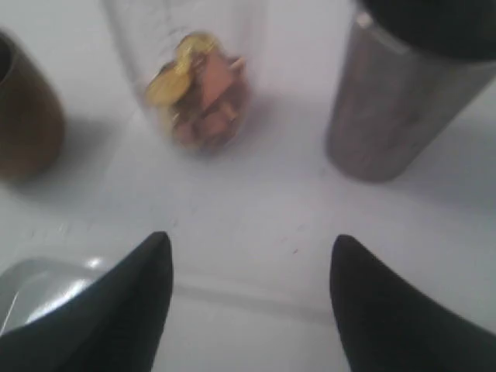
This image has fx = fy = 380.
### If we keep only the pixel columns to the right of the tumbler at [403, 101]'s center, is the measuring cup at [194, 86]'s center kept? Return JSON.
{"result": "no"}

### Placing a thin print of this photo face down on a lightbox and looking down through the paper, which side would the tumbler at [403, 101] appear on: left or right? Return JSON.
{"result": "left"}

